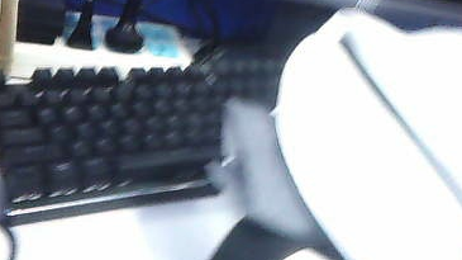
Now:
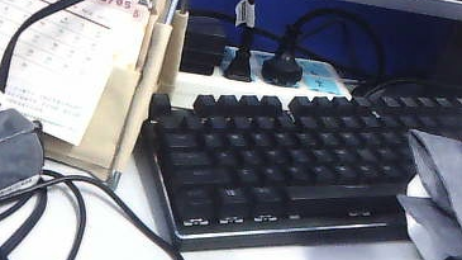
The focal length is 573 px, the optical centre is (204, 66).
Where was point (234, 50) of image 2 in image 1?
[78, 17]
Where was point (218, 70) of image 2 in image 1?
[60, 39]
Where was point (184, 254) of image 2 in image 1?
[13, 228]
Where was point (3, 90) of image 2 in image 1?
out of view
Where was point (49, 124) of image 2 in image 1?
out of view
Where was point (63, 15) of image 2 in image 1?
out of view
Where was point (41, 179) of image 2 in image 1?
out of view
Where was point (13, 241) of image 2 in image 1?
out of view
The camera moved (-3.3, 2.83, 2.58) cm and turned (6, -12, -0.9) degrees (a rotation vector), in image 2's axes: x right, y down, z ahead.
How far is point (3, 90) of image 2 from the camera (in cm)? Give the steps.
Match in image 1: out of view, so can't triangulate
Depth by eye ~ 38.6 cm
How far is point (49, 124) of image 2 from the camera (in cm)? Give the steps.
Match in image 1: out of view, so can't triangulate
Depth by eye ~ 39.3 cm
